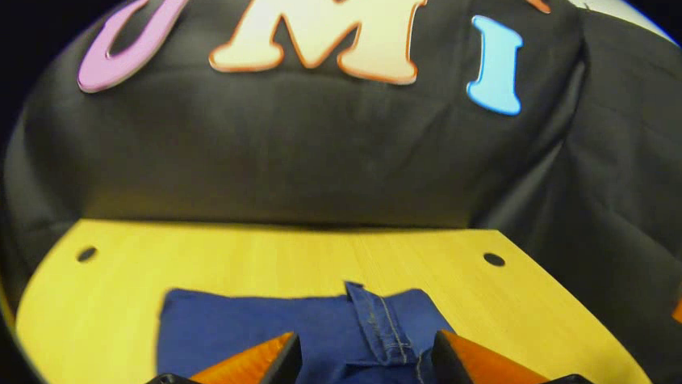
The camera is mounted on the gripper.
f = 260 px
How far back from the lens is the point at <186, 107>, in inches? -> ~13.5 inches.
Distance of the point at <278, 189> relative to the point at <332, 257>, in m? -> ~0.162 metres.
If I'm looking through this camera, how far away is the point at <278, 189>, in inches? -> ~17.5 inches.
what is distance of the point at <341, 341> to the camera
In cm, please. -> ~22.4 centimetres.
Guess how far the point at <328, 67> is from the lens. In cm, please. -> ~36.8 centimetres.
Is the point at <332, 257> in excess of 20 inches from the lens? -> No.
